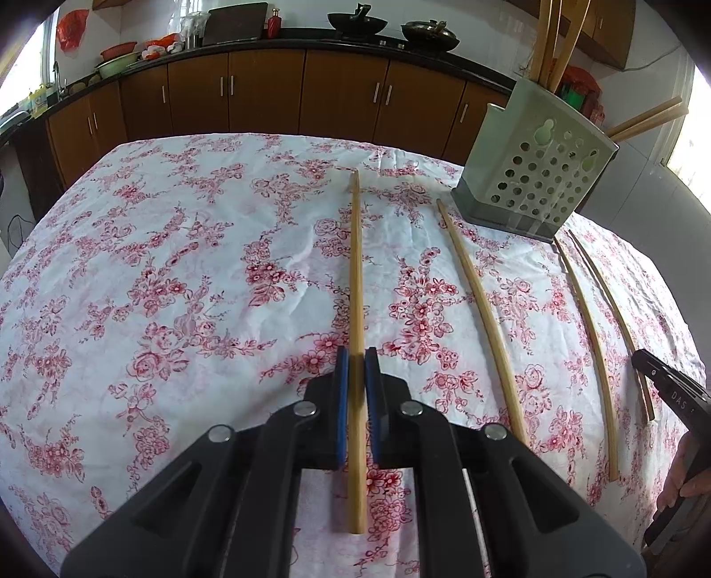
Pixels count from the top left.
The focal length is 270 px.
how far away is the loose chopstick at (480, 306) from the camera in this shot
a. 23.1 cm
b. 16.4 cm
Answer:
b. 16.4 cm
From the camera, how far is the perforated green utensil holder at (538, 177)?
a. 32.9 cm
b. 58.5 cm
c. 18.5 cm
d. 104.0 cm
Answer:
c. 18.5 cm
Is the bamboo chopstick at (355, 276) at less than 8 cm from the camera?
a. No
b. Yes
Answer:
a. No
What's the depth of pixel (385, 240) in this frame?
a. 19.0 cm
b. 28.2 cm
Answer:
a. 19.0 cm
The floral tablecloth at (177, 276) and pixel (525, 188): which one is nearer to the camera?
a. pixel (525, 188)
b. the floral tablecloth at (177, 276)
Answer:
b. the floral tablecloth at (177, 276)
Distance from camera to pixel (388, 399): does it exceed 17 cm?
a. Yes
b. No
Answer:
b. No
